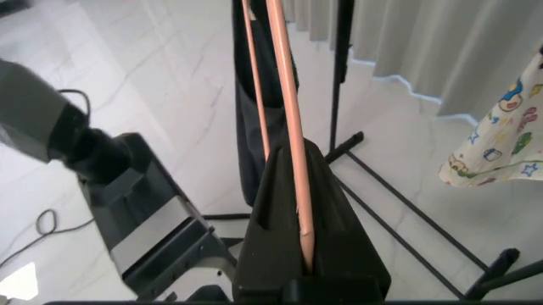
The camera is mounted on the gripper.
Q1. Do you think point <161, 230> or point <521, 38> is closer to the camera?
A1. Point <161, 230> is in front.

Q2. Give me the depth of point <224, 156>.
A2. Its depth is about 137 cm.

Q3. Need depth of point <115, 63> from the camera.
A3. Looks like 198 cm.

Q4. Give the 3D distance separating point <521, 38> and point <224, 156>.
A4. About 127 cm apart.

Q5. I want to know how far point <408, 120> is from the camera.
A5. I'd say 136 cm.

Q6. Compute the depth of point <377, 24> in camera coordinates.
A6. Close to 144 cm.

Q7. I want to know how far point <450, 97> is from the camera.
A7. 127 cm or so.

